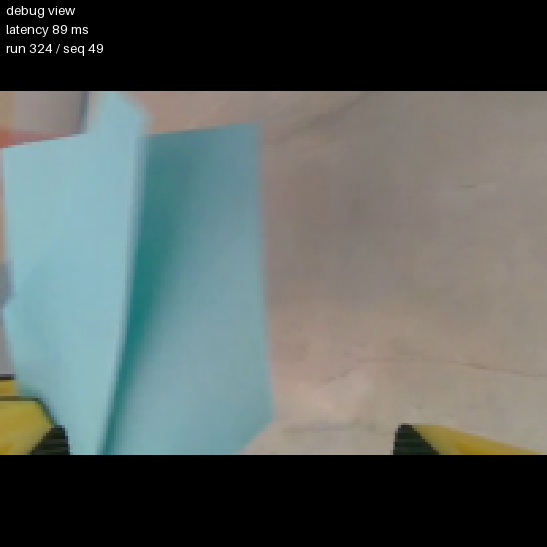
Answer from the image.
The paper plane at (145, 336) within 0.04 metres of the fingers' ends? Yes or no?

No.

